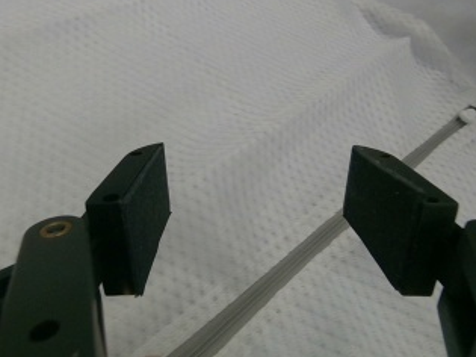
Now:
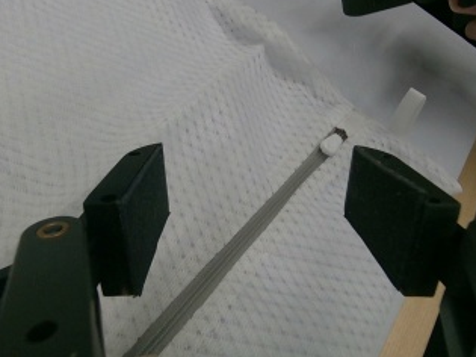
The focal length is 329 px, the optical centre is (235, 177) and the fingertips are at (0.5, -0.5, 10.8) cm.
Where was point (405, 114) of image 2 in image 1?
out of view
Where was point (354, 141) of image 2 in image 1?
out of view
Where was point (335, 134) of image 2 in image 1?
[471, 109]
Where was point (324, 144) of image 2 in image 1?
[463, 114]
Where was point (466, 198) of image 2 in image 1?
out of view
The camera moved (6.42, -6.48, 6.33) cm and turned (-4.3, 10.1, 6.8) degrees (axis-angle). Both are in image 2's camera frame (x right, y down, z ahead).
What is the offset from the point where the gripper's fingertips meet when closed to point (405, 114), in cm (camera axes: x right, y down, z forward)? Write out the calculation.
In image 1: out of view, so can't triangulate
Estimated depth ~ 21.0 cm
Right of the camera = (x - centre x) * depth / focal length = (405 - 235) * 21.0 / 329 = 10.9 cm
Down from the camera = (y - centre y) * depth / focal length = (114 - 177) * 21.0 / 329 = -4.0 cm
Offset = (right, down, depth) - fingertips = (10.9, -4.0, 21.0) - (0.5, -0.5, 10.8) = (10.4, -3.5, 10.2) cm
Would closing now pinch that exact spot? no
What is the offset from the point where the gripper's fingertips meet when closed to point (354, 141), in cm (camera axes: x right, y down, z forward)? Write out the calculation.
In image 1: out of view, so can't triangulate
Estimated depth ~ 22.2 cm
Right of the camera = (x - centre x) * depth / focal length = (354 - 235) * 22.2 / 329 = 8.0 cm
Down from the camera = (y - centre y) * depth / focal length = (141 - 177) * 22.2 / 329 = -2.4 cm
Offset = (right, down, depth) - fingertips = (8.0, -2.4, 22.2) - (0.5, -0.5, 10.8) = (7.5, -1.9, 11.4) cm
Would closing now pinch that exact spot? no
